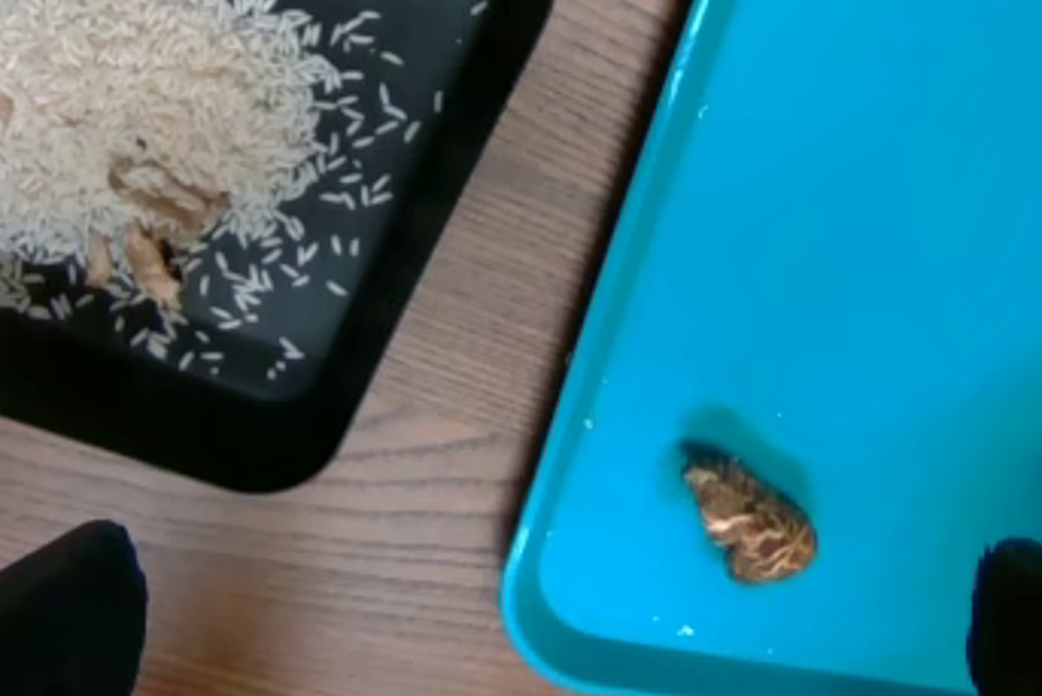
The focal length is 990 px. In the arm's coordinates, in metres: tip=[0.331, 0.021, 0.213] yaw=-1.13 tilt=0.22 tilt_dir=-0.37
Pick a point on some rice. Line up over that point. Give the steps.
Rice: at (13, 74)
Spot straight below the gripper: (444, 129)
Offset right in the picture: about -0.119 m
Offset up in the picture: about 0.018 m
Picture right, in the arm's axes = (cos(yaw), sin(yaw)) = (cos(-1.13), sin(-1.13)) = (0.427, -0.904)
Picture up, in the arm's axes = (-sin(yaw), cos(yaw)) = (0.904, 0.427)
Move = offset right * picture right + offset up * picture up = -0.119 * (0.427, -0.904) + 0.018 * (0.904, 0.427) = (-0.035, 0.115) m
New position = tip + move = (0.331, 0.021) + (-0.035, 0.115) = (0.296, 0.136) m
Length of the move = sqrt((-0.035)^2 + 0.115^2) = 0.120 m
Lined up before moving (within 0.02 m)? 0.120 >= 0.02, so no
